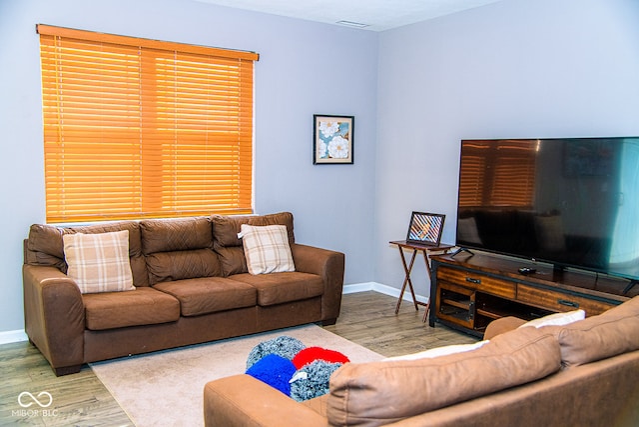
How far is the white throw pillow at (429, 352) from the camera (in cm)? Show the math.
Edges: (382, 360), (489, 341)
True size ≈ 35.5 cm
Size in the image = sqrt((489 - 382)^2 + (360 - 341)^2) = 109 px
Focal length ≈ 590 px
Depth = focal length * true size / size in the image = 590 * 35.5 / 109 = 192.2 cm
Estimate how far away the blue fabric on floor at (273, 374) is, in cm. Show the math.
Edges: (246, 370), (290, 393)
True size ≈ 22.0 cm
Size in the image = sqrt((290 - 246)^2 + (393 - 370)^2) = 50 px
Depth = focal length * true size / size in the image = 590 * 22.0 / 50 = 259.6 cm
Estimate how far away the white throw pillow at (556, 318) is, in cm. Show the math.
Edges: (519, 326), (585, 315)
True size ≈ 26.7 cm
Size in the image = sqrt((585 - 519)^2 + (326 - 315)^2) = 67 px
Depth = focal length * true size / size in the image = 590 * 26.7 / 67 = 235.1 cm
